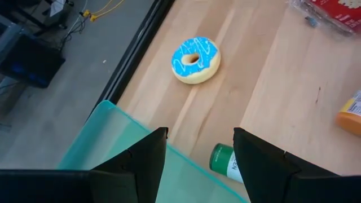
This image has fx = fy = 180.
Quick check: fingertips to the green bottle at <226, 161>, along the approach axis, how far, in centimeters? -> Close to 7.3 cm.
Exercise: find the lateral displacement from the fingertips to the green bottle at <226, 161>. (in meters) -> For the green bottle at <226, 161>: 0.039 m right.
